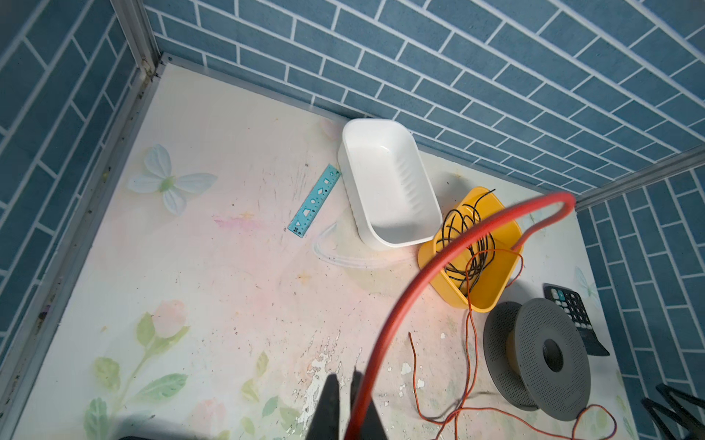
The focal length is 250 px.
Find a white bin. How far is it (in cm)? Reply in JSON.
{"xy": [387, 184], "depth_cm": 53.6}
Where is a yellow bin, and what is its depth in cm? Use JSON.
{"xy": [495, 275], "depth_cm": 51.3}
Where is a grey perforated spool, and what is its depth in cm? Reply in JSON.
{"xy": [559, 390], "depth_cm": 44.7}
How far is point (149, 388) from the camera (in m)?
0.31
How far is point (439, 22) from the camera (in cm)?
40.0
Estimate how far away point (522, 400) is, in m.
0.49
